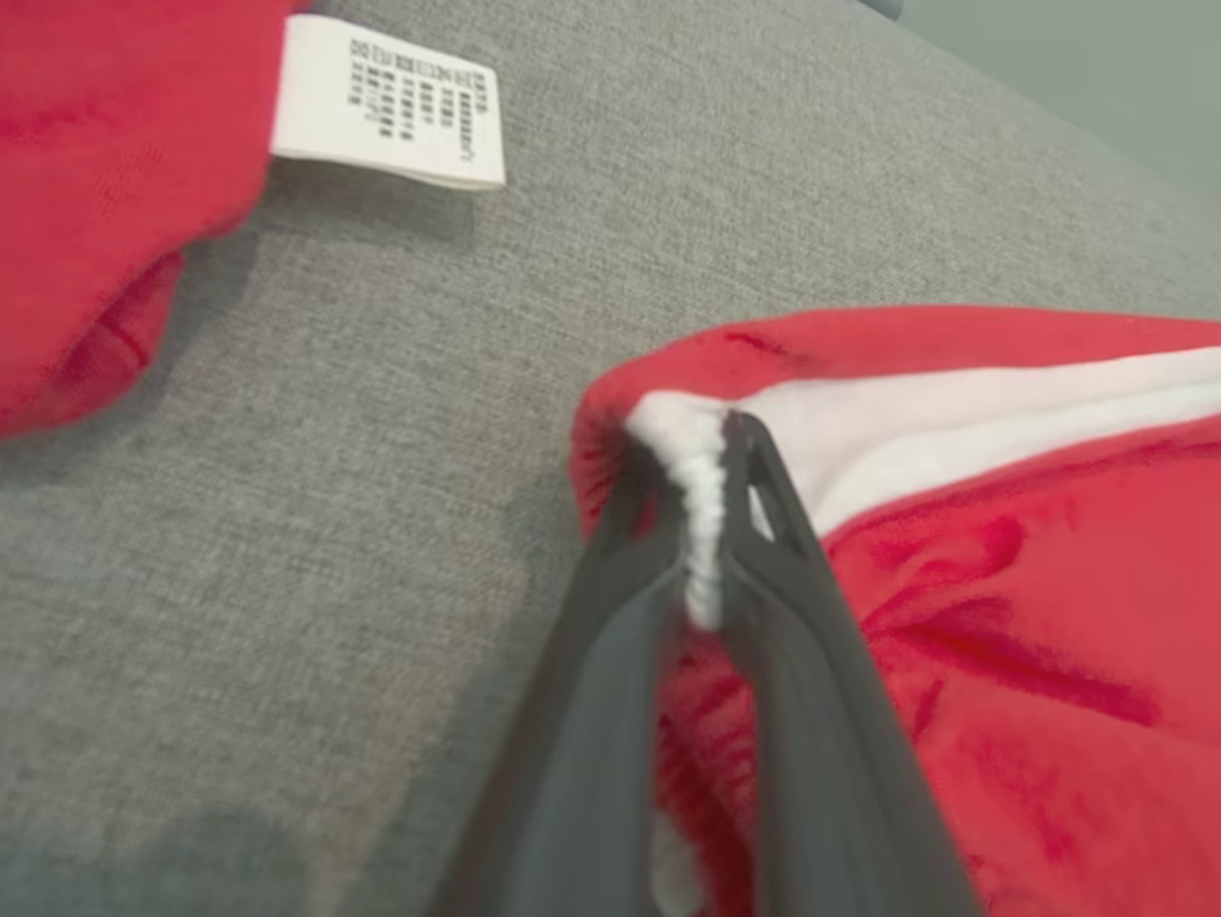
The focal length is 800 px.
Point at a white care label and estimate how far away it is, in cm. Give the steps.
Location: (385, 107)
Edge pixels: (280, 82), (499, 123)
Apparent size = sqrt((499 - 280)^2 + (123 - 82)^2) = 223 px
Physical size ≈ 3.1 cm
Distance from the camera = focal length * physical size / apparent size = 800 * 3.1 / 223 = 11.1 cm
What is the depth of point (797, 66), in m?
0.211
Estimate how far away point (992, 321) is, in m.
0.167
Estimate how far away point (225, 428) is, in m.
0.104
